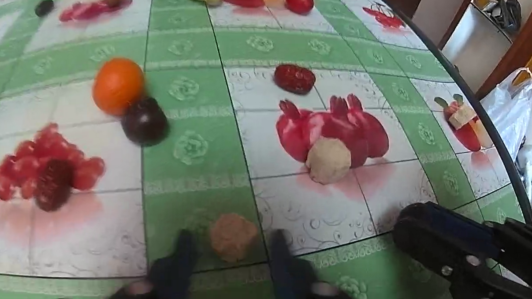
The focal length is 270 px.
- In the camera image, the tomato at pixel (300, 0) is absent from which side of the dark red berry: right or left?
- Left
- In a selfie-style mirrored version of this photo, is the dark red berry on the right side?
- Yes
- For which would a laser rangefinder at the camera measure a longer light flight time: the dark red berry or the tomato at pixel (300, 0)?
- The tomato
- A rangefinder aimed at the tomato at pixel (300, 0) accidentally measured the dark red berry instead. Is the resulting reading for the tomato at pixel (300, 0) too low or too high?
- Too low
